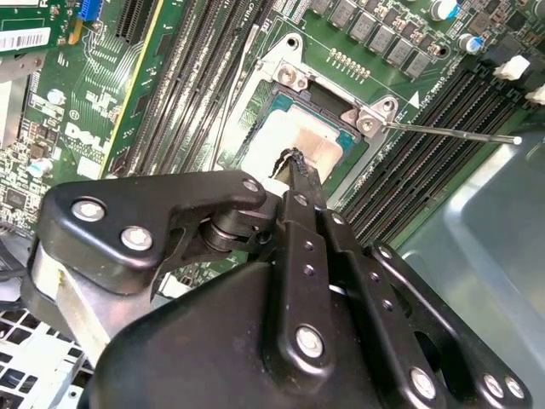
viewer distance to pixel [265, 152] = 176 mm.
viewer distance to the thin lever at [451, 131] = 126 mm.
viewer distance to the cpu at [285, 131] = 170 mm.
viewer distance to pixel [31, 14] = 119 mm.
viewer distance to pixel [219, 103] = 171 mm.
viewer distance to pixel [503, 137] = 105 mm.
